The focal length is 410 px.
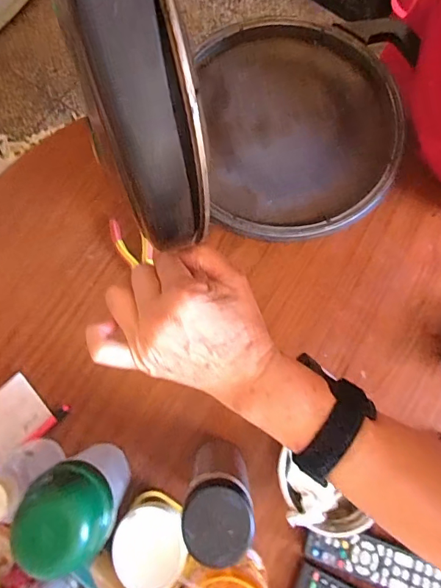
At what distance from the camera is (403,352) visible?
58.1cm

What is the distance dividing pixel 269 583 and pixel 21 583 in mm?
268

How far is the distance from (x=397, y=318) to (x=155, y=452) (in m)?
0.368

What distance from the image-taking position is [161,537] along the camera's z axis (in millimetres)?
527

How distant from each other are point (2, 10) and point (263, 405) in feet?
5.701

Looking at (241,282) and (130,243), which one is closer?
(241,282)

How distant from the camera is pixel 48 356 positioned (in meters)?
0.585

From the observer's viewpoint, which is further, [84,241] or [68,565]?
[84,241]

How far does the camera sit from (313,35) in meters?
0.562

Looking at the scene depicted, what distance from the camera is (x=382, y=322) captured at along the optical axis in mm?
583

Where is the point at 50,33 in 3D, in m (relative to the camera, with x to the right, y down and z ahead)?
(-0.670, -1.041, 1.440)

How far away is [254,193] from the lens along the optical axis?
0.553 metres

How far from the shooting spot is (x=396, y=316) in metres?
0.583

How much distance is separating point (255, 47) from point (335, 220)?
0.978 feet

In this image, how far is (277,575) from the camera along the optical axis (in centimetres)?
53.8

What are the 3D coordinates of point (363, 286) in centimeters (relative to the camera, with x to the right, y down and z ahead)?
(20.1, -2.0, 58.8)

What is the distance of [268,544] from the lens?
542mm

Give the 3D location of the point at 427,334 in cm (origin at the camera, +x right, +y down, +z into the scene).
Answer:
(28.1, 4.4, 58.0)

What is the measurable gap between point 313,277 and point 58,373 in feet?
1.241

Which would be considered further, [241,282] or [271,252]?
[271,252]

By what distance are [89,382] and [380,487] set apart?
1.344 feet

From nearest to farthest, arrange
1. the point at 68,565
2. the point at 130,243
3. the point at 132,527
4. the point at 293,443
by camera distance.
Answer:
the point at 293,443, the point at 68,565, the point at 132,527, the point at 130,243

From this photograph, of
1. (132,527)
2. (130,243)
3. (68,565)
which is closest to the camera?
(68,565)
